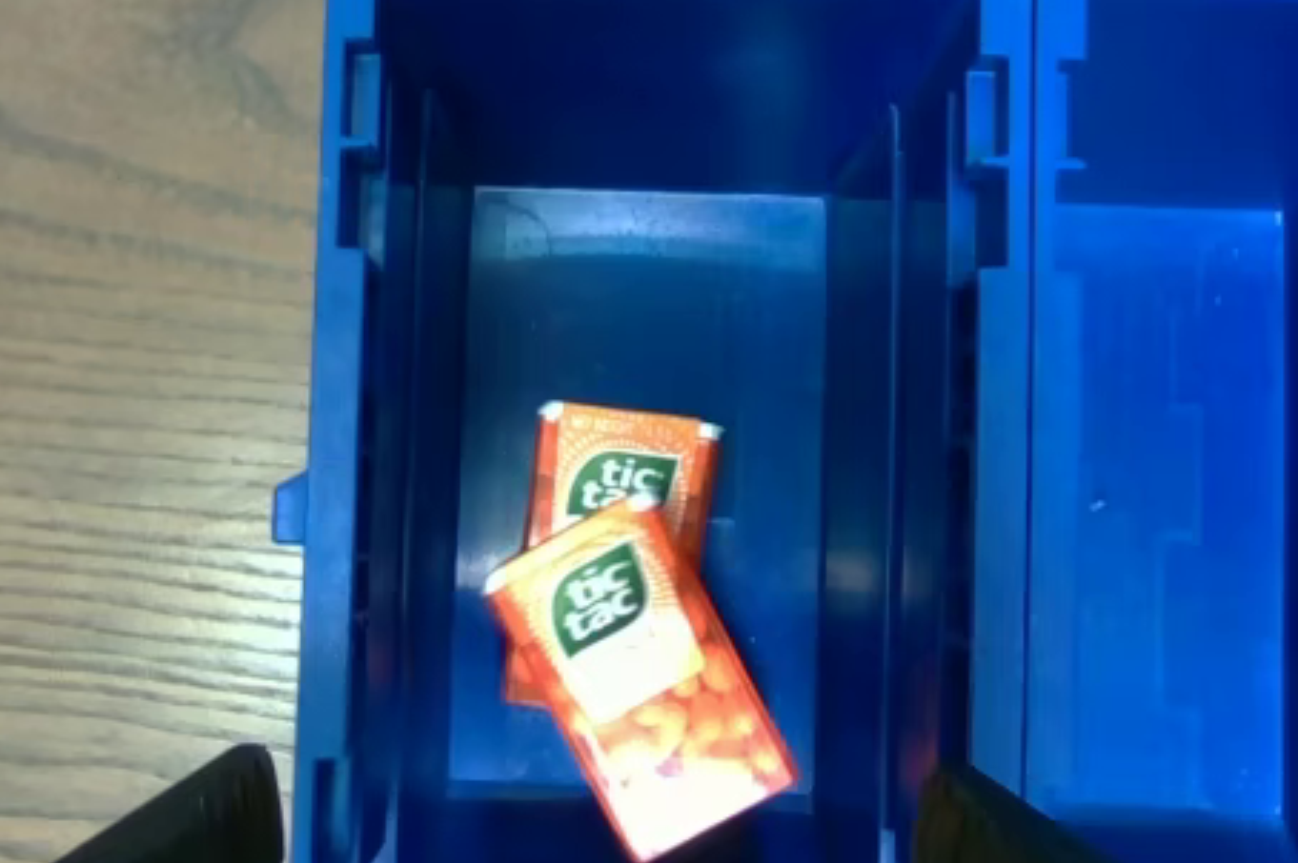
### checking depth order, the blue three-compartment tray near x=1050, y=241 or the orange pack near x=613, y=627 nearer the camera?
The blue three-compartment tray.

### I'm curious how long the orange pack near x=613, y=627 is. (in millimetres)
57 mm.

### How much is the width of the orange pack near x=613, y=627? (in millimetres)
33 mm.

